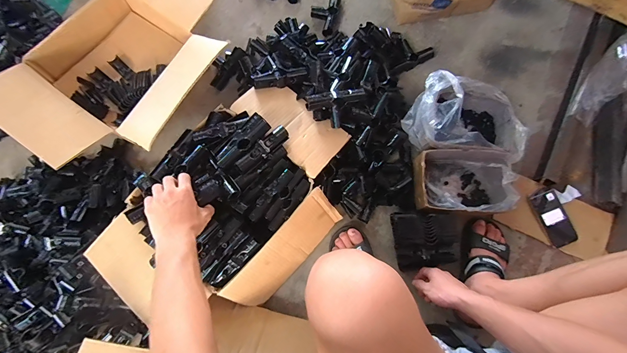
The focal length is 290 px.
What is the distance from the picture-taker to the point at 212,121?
669 millimetres

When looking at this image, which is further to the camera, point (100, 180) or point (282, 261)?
point (100, 180)

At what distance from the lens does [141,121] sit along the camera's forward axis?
0.665 meters

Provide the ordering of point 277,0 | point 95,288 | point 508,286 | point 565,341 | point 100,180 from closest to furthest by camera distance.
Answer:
point 565,341 → point 508,286 → point 95,288 → point 100,180 → point 277,0

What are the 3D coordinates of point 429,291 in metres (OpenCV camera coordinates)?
(0.239, 0.237, 0.601)

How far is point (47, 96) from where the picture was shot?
0.665 meters

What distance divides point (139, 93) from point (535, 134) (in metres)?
1.071

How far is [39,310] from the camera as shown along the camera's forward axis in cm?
62.9

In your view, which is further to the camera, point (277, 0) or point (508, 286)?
point (277, 0)

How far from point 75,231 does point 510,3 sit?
4.481 ft

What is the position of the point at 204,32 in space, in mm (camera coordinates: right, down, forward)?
(-339, -450, 911)

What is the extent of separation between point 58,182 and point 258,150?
1.736 feet

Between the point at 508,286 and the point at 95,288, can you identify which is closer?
the point at 508,286

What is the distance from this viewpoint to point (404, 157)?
766mm

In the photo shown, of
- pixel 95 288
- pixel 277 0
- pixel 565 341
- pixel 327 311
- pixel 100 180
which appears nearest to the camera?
pixel 327 311

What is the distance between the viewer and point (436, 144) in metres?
0.703

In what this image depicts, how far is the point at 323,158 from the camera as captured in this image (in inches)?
25.71

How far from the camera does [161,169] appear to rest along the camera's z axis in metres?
0.622

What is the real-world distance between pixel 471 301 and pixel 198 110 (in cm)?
80.1

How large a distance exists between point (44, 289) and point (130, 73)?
56.8cm

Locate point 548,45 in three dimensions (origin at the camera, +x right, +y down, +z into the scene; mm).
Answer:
(707, -393, 879)

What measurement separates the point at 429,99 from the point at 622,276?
46.4 cm

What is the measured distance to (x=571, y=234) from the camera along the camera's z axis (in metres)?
0.714
